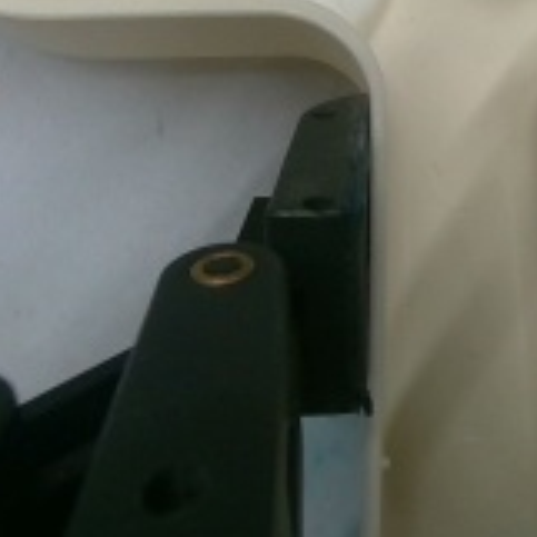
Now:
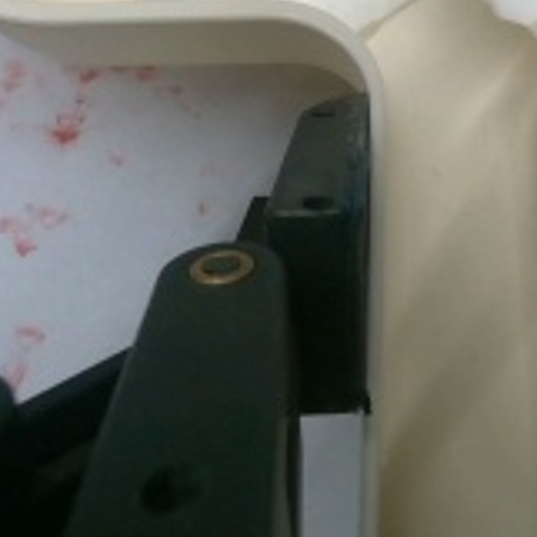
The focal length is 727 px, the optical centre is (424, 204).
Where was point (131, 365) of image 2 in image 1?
on the gripper
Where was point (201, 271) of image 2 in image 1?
on the gripper
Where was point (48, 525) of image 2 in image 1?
on the gripper
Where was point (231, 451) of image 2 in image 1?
on the gripper
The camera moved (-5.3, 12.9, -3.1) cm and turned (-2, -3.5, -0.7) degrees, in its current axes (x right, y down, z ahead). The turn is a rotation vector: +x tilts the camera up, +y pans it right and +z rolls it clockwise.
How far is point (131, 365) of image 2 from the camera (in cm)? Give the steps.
Same point in image 1: it moves with the camera, so can't triangulate
Depth by eye ≈ 5.9 cm
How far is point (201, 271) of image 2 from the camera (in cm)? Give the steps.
Same point in image 1: it moves with the camera, so can't triangulate
Depth by eye ≈ 7.0 cm
